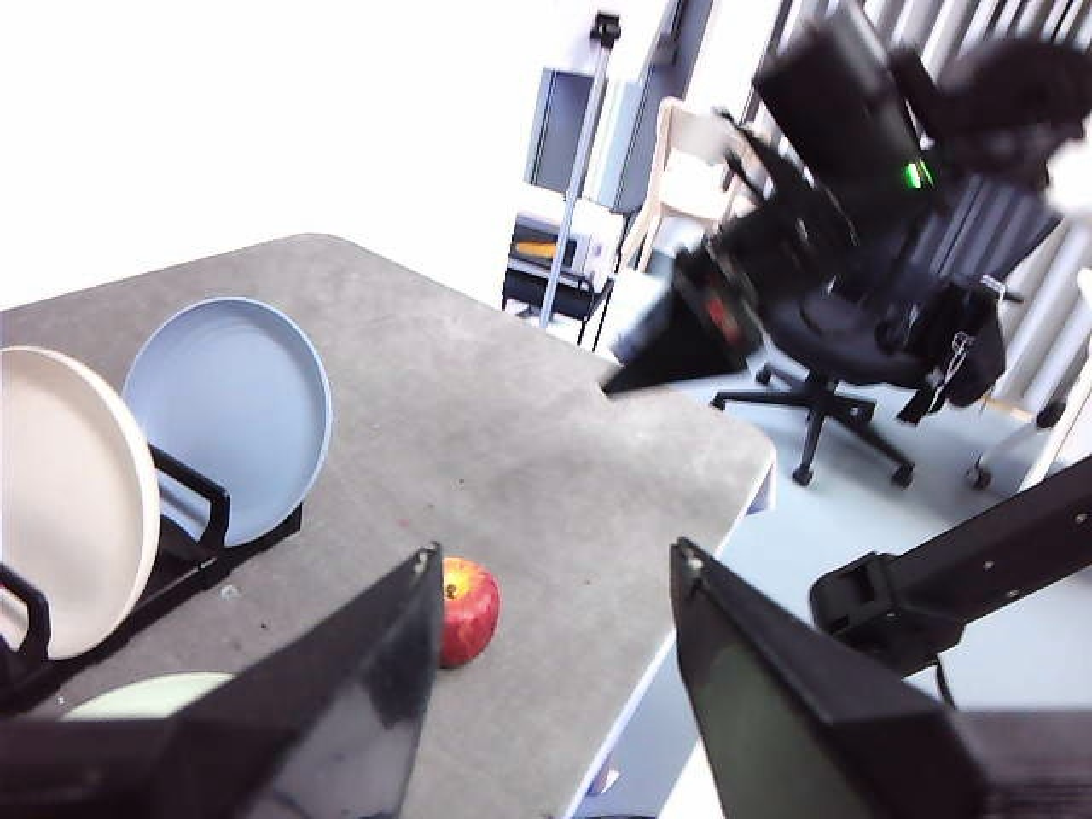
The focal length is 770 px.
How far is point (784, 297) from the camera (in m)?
0.418
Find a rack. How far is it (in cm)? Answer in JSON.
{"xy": [188, 567], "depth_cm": 58.0}
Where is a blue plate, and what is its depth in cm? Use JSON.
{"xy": [226, 388], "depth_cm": 63.5}
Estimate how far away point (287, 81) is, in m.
1.058
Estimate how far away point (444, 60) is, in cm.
132.6
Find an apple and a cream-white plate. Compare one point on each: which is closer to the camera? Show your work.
Apple: pixel (471, 596), depth ≈ 58.0 cm
Cream-white plate: pixel (77, 470), depth ≈ 50.4 cm
Compare the depths: 50.4 < 58.0
Closer: cream-white plate
